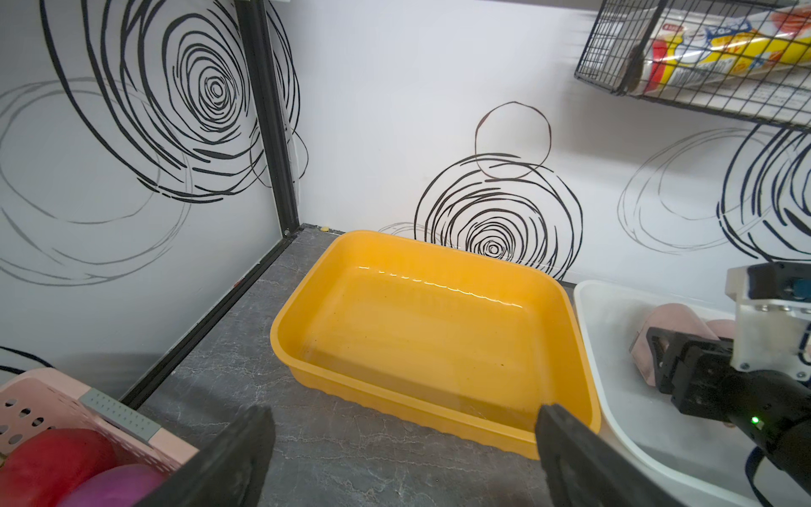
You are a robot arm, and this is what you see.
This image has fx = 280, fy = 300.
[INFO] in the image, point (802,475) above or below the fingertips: below
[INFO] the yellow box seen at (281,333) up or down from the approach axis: down
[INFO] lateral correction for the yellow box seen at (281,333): left
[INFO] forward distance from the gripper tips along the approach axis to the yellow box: 18.4 cm
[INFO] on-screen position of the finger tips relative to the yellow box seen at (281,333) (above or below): below
